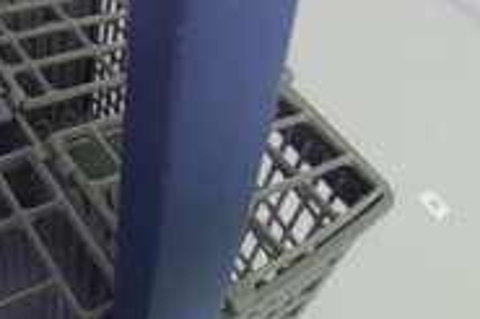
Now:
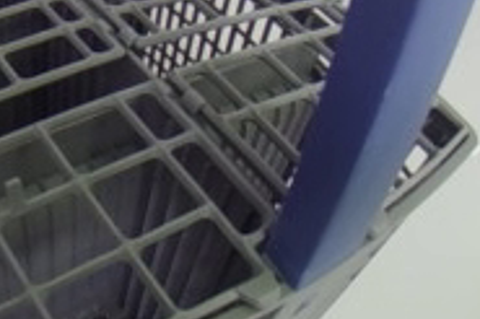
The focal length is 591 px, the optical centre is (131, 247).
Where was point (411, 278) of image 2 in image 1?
out of view
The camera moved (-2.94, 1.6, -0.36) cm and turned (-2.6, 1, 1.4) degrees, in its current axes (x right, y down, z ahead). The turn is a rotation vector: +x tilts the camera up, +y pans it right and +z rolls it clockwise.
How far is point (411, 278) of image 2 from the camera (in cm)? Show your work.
In image 1: out of view, so can't triangulate
Estimated depth ≈ 25.8 cm
